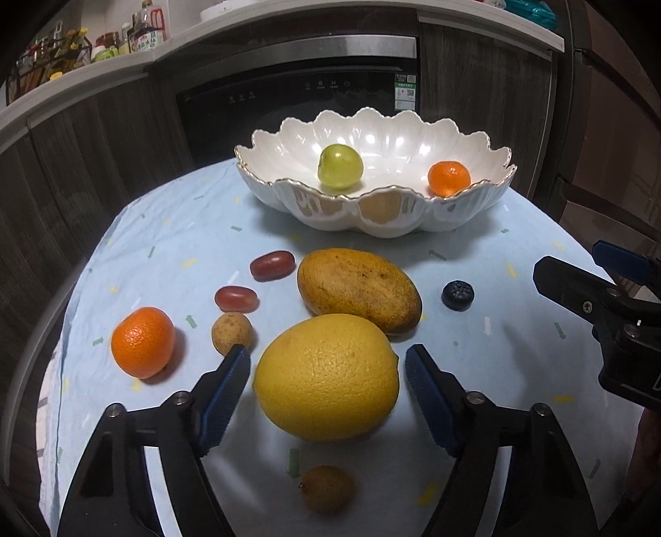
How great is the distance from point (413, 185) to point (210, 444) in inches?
11.24

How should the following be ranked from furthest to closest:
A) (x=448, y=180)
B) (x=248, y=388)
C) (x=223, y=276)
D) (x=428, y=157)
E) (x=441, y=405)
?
(x=428, y=157) → (x=448, y=180) → (x=223, y=276) → (x=248, y=388) → (x=441, y=405)

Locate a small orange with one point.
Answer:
(448, 179)

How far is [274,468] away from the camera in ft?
0.309

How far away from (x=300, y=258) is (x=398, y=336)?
9.7 centimetres

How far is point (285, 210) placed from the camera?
0.206 metres

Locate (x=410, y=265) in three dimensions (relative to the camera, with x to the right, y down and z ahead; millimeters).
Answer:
(62, -11, 182)

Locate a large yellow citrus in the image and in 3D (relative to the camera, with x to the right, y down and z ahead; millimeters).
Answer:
(326, 376), at (0, 32, 82)

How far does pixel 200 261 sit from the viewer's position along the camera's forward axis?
20.4 centimetres

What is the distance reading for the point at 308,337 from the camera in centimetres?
9.2

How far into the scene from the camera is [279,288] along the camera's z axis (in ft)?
0.583

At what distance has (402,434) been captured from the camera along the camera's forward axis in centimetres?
10.2

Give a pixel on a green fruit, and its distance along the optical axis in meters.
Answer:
(340, 166), 0.226 meters

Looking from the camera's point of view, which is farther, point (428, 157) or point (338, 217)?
point (428, 157)

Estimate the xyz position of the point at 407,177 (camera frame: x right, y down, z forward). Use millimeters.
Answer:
(97, -123, 276)

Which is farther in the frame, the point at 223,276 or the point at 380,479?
the point at 223,276

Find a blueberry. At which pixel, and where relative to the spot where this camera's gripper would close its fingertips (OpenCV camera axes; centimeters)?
(457, 294), offset (8.3, -2.6, 1.6)

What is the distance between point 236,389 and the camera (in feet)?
0.310

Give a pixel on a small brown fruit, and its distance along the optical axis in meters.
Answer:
(231, 333), 0.129 meters

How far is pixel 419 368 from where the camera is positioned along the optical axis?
9.7cm

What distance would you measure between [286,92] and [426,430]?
0.601 meters

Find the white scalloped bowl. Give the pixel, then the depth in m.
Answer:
[372, 198], 0.134 m

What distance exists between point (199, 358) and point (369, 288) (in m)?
0.111
